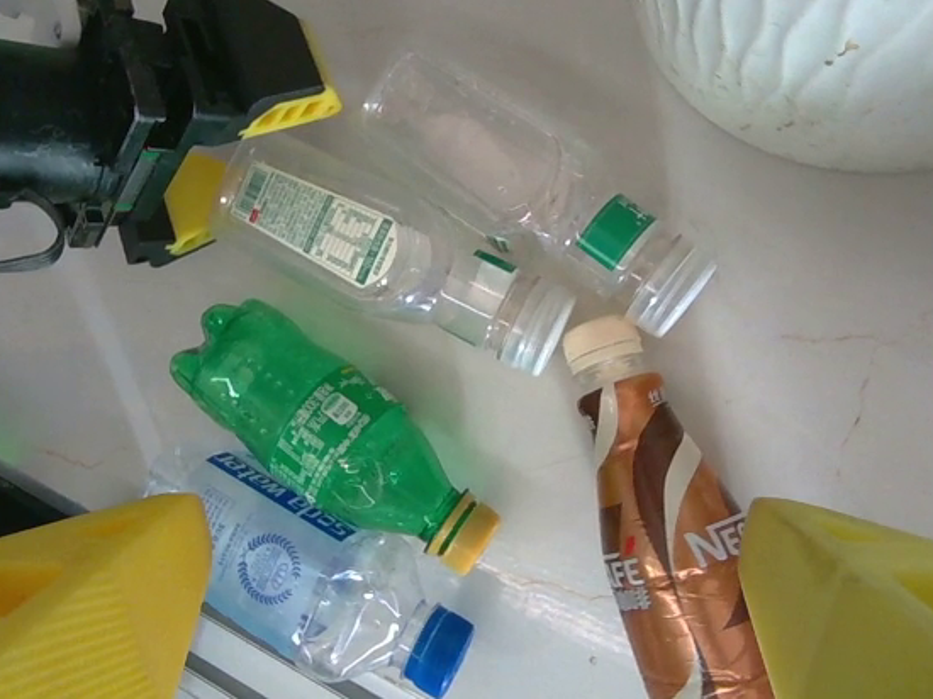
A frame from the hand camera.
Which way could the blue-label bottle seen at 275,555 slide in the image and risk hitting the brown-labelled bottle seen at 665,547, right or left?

right

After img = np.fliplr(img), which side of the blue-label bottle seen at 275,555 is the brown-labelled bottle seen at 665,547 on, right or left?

left

